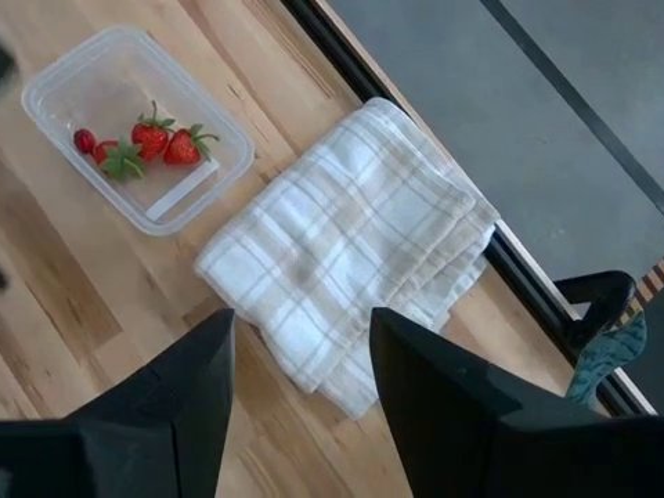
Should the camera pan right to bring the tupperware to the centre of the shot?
no

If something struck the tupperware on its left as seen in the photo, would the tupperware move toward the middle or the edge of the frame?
the middle

